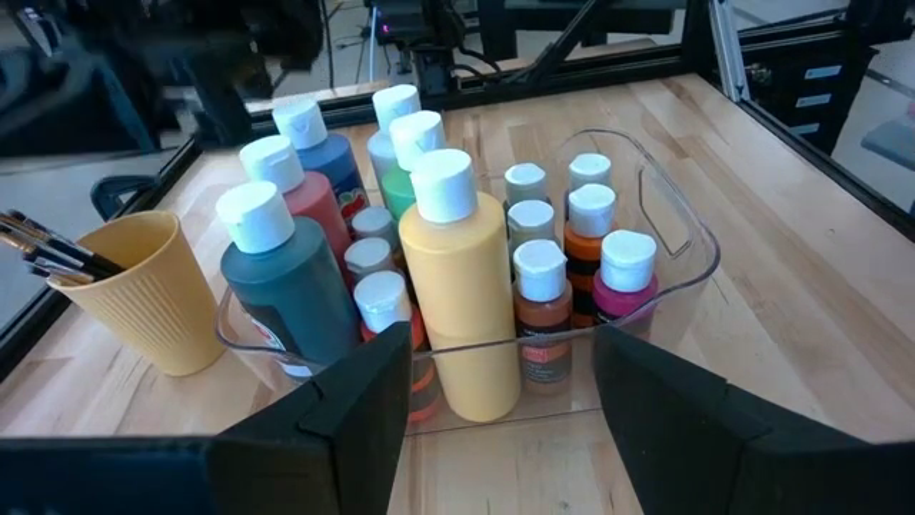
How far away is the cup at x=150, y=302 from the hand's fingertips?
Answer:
About 287 mm
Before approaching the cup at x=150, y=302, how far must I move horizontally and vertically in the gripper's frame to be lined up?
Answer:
215 mm to the left, then 72 mm down
